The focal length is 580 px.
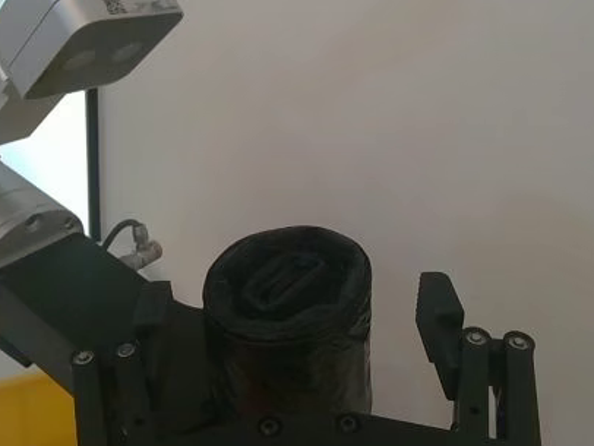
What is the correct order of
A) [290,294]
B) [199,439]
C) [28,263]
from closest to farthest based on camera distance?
[199,439], [290,294], [28,263]

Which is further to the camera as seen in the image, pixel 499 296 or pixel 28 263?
pixel 499 296

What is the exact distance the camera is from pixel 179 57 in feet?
1.935

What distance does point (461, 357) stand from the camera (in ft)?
0.478

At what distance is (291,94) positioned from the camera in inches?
17.40

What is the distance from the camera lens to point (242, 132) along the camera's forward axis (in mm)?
511

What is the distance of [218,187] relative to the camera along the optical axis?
56.7cm

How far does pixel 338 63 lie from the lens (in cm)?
39.3

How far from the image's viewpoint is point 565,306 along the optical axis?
291 millimetres

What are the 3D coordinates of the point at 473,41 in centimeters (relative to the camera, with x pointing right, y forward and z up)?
(9.4, 30.5, 9.7)

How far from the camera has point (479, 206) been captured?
0.320 meters

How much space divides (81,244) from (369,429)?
160 millimetres

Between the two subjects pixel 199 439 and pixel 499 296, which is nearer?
pixel 199 439

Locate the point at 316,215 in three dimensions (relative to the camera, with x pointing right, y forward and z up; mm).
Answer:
(15, 439, 6)

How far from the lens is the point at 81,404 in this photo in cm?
13.7

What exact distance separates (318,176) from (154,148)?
31.8 centimetres

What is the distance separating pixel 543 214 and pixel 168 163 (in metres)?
0.457

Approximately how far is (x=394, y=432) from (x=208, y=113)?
48.0cm

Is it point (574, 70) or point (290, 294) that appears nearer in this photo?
point (290, 294)

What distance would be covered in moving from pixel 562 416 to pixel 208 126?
39.3 cm

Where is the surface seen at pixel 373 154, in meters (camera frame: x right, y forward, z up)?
(0.050, 0.378, 0.046)

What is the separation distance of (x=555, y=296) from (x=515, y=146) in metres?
0.077

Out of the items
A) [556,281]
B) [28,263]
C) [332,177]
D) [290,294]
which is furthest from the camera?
[332,177]
